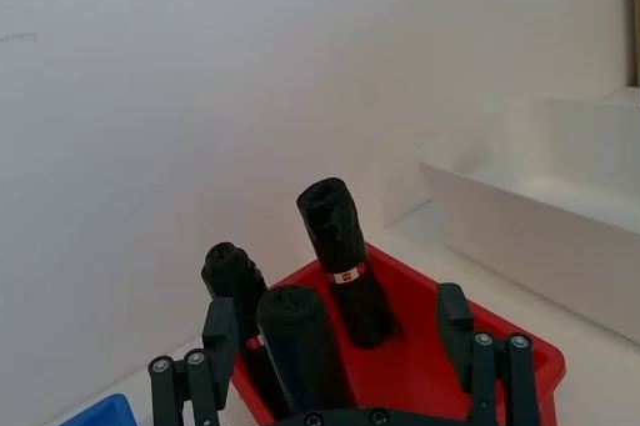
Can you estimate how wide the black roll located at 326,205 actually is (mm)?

That'd be about 39 mm.

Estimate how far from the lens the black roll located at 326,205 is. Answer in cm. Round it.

I'd estimate 39 cm.

